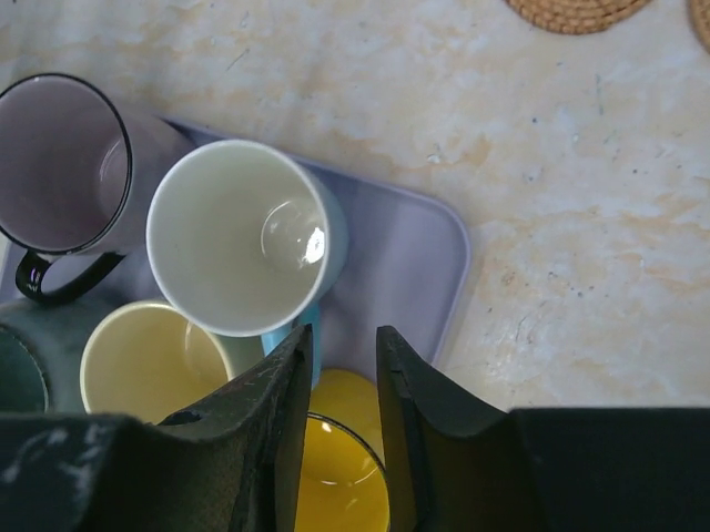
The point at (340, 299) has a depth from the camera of 11 inches.
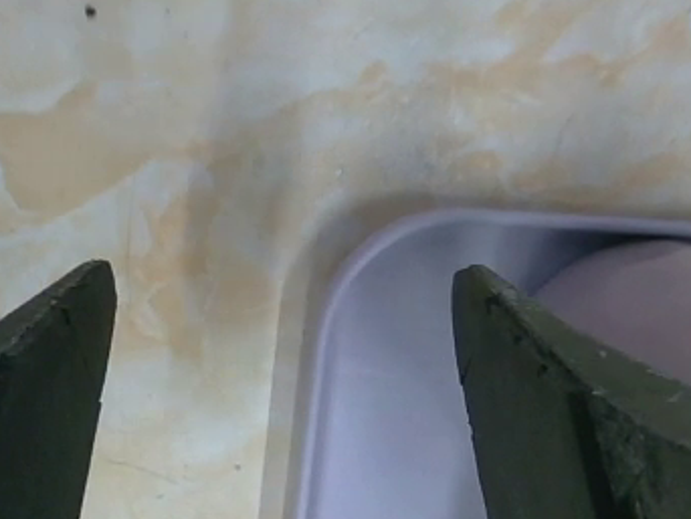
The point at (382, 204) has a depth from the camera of 8 inches.
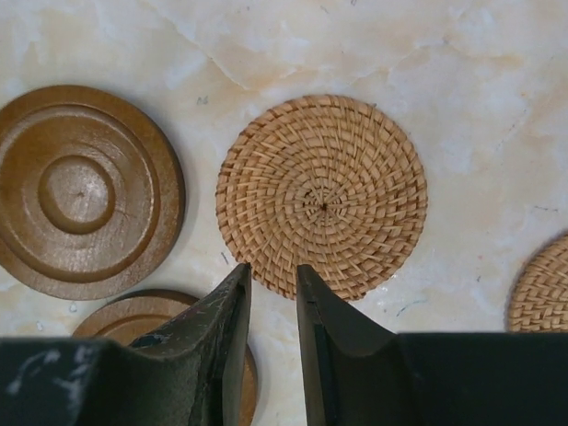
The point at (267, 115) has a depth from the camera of 7 inches.
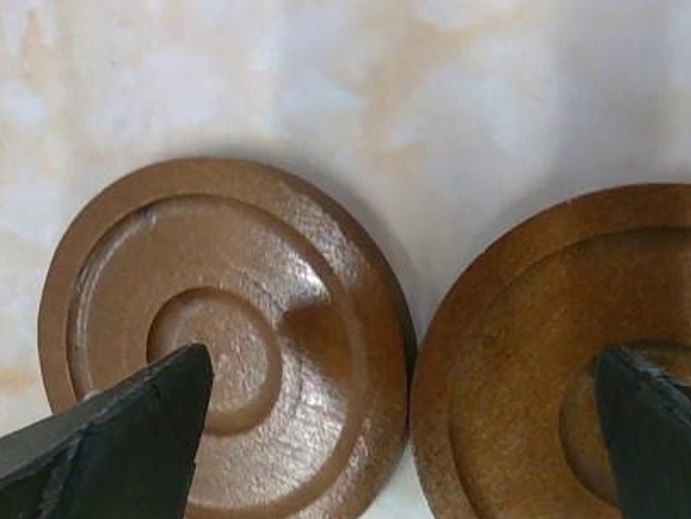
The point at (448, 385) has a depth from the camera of 6 inches.
